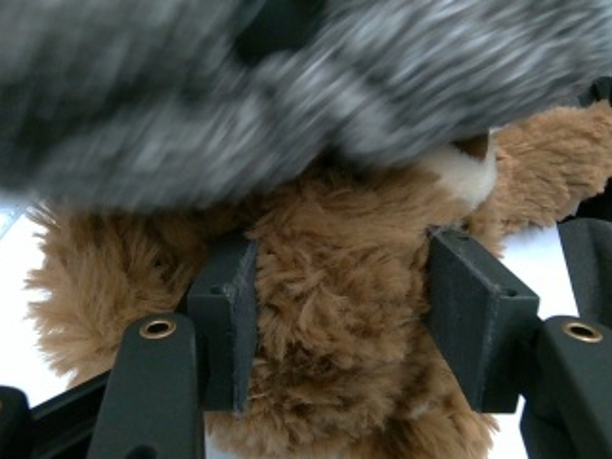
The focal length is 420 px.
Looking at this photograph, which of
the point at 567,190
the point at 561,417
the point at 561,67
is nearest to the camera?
the point at 561,417

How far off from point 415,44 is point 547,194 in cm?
12.9

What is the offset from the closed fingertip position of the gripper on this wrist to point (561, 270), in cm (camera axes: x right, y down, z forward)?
(10.9, 1.3, 8.0)

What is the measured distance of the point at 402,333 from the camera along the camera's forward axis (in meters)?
0.09

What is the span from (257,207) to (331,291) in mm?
25

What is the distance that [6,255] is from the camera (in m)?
0.21

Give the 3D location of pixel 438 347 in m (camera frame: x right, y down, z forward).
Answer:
(0.028, 0.025, 0.089)

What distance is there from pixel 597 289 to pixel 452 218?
261mm

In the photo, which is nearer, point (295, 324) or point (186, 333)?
point (186, 333)

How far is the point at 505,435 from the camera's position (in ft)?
0.51

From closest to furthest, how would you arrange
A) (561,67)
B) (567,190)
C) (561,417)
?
(561,417) < (561,67) < (567,190)

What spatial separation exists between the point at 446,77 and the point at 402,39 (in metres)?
0.01

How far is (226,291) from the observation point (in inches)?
2.72

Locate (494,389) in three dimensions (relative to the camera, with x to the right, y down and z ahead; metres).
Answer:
(0.033, 0.028, 0.072)

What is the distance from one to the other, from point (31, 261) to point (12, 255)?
0.040 feet

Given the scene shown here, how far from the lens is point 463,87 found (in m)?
0.08

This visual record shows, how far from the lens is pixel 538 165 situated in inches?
6.79

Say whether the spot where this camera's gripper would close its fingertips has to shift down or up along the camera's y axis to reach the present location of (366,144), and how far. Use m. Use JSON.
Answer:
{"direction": "up", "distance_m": 0.024}

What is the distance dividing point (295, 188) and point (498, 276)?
0.04m

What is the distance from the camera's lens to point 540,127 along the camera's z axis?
0.585ft

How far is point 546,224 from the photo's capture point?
18.5cm

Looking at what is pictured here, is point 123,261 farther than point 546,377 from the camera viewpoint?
Yes

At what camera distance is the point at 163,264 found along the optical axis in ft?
0.31

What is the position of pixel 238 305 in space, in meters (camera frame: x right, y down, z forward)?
(-0.012, 0.013, 0.071)

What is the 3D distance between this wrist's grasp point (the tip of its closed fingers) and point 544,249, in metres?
0.14

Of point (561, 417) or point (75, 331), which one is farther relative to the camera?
point (75, 331)

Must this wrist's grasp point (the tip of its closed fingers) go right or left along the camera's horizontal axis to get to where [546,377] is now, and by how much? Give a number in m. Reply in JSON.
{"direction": "right", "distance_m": 0.025}
